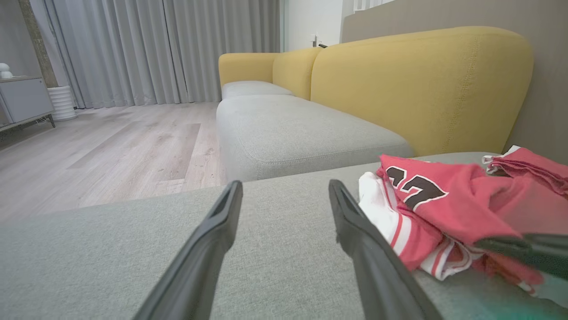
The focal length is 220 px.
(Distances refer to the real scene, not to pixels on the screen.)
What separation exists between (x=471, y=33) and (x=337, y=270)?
76.7 cm

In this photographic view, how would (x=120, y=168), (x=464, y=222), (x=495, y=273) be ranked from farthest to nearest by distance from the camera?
1. (x=120, y=168)
2. (x=495, y=273)
3. (x=464, y=222)

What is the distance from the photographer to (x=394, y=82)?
799 millimetres

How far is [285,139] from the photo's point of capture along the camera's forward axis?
625 millimetres

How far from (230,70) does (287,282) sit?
2.74 m

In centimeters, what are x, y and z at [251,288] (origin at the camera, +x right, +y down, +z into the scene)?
(-2.8, 10.2, 18.6)

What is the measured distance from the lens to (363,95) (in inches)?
38.60

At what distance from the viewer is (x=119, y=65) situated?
109.58 inches

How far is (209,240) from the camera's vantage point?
0.07 meters

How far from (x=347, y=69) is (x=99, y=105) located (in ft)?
11.24

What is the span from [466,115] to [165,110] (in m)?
3.01

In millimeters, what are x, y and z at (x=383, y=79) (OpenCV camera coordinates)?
(393, -359, 852)

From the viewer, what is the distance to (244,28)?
3.03 meters

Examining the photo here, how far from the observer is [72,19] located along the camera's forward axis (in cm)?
245.1

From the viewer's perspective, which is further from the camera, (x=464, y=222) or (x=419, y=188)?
(x=419, y=188)

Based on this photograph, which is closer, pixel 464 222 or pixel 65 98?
pixel 464 222

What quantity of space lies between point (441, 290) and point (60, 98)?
330.5 centimetres

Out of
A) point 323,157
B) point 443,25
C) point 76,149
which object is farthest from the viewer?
point 76,149

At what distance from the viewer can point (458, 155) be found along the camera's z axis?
0.52 metres

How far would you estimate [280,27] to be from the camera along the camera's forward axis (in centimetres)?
313.2

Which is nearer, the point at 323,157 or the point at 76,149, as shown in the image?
the point at 323,157

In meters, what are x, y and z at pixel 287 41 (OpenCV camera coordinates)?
(0.039, -1.711, 2.867)

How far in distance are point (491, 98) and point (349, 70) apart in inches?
24.62
